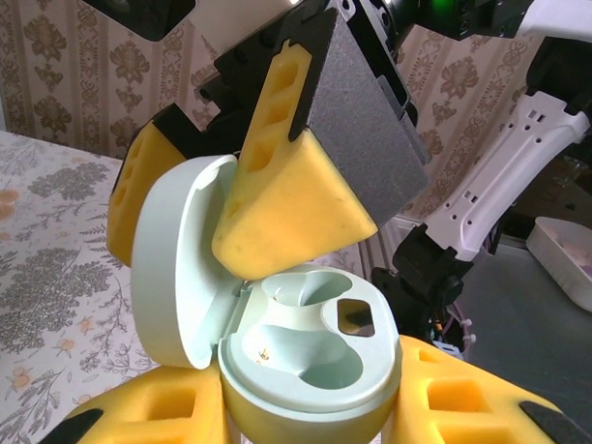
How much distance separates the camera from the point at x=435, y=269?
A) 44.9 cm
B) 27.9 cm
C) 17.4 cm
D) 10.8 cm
A
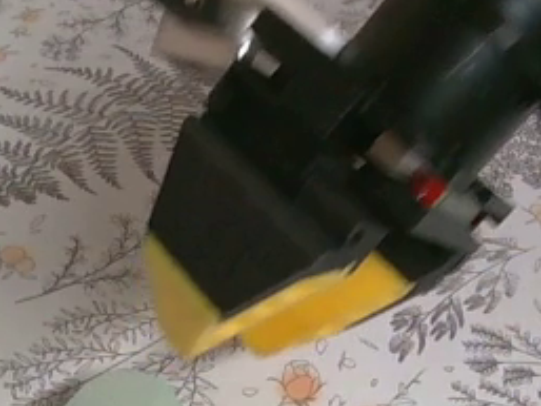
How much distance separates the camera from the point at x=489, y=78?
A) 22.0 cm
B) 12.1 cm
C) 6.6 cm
A
